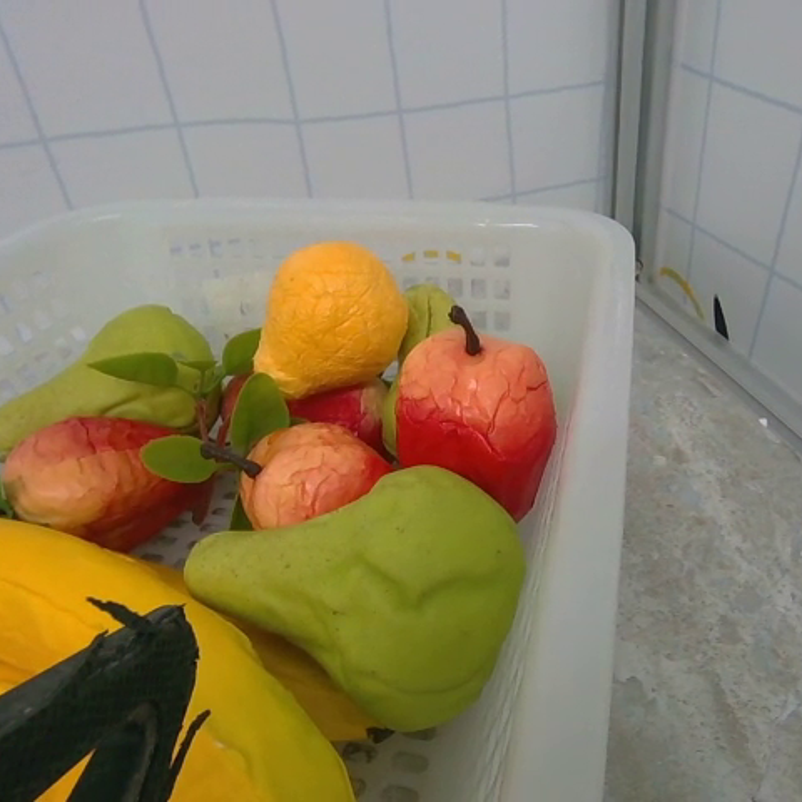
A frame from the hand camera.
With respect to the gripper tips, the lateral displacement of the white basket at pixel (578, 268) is 0.027 m right.
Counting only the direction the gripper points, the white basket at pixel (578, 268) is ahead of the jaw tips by 0.188 m.
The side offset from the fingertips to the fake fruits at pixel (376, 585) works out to 0.032 m left.
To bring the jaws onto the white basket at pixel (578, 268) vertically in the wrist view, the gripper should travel 0.007 m up.
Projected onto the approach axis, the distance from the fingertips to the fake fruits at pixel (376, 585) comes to 0.050 m.
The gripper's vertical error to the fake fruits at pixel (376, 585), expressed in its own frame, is 0.034 m down.
